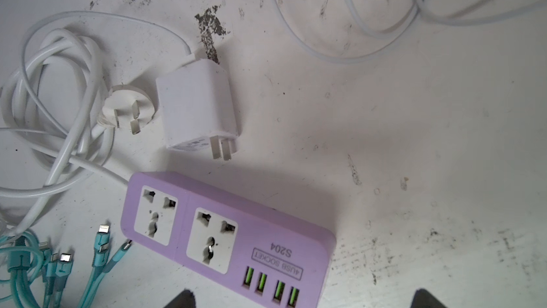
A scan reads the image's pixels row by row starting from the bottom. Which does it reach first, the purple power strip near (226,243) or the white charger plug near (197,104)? the purple power strip
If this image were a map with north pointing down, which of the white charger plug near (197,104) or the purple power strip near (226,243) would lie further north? the purple power strip
